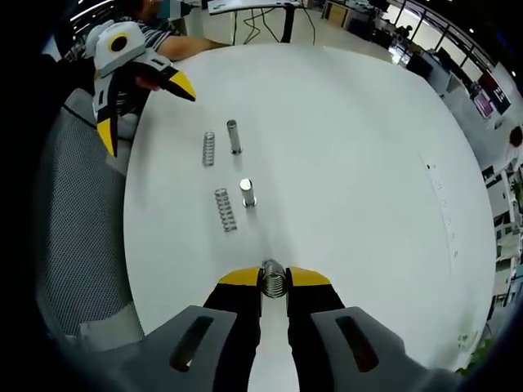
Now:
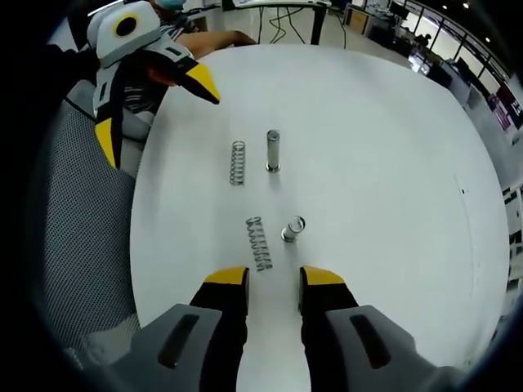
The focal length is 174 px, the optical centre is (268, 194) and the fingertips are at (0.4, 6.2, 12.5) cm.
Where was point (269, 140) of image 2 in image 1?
[228, 127]
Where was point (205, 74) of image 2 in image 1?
[183, 78]
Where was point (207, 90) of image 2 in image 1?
[185, 91]
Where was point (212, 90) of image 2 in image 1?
[190, 90]
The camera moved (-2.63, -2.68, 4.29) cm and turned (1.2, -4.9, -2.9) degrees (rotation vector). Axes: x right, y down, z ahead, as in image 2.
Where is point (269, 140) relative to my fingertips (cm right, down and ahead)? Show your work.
In image 1: (228, 127)
Lens distortion: too large to triangulate
Depth ≈ 14.6 cm
Right of the camera ≈ 0.1 cm
Down from the camera ≈ -4.7 cm
From the fingertips = (right, down, depth) - fingertips = (0.1, -4.7, 14.6) - (0.4, 6.2, 12.5) = (-0.3, -10.9, 2.1) cm
Between the fingers? no
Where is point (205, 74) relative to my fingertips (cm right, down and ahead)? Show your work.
In image 1: (183, 78)
Lens distortion: too large to triangulate
Depth ≈ 13.1 cm
Right of the camera ≈ -6.1 cm
Down from the camera ≈ -11.6 cm
From the fingertips = (right, down, depth) - fingertips = (-6.1, -11.6, 13.1) - (0.4, 6.2, 12.5) = (-6.5, -17.8, 0.6) cm
Between the fingers? no
